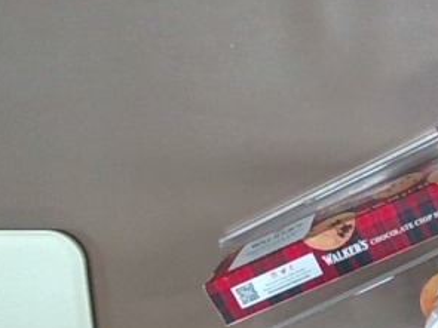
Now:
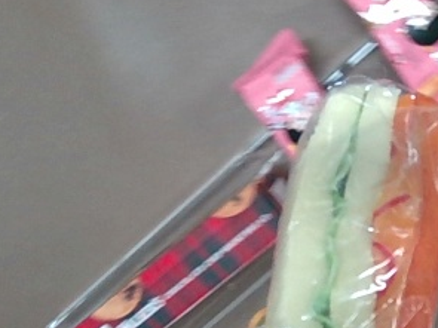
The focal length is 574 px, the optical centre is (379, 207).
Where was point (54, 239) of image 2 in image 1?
[241, 165]
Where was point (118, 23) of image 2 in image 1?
out of view
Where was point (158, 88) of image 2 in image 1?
[375, 57]
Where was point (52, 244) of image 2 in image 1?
[239, 169]
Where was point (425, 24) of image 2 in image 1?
out of view
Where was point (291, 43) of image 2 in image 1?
out of view
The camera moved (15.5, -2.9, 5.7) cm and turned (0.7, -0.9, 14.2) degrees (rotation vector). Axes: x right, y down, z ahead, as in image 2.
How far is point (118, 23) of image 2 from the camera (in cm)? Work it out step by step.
In image 1: out of view, so can't triangulate
Depth by eye ~ 46.3 cm
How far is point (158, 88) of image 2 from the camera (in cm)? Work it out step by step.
In image 1: (375, 57)
Lens distortion: small
Corrected for the turn = (375, 57) rotated by (-0.7, 0.9, -14.2) degrees = (348, 69)
Disparity in x = 348 - 158 = 190 px
Pixels from centre = 348 - 379 = -31 px
Depth = (focal length * move right - pixels from centre * move ahead) / disparity = (574 * 15.5 - (-31) * 5.7) / 190 = (8897 - (-176.7)) / 190 = 9073.7 / 190 = 47.8 cm
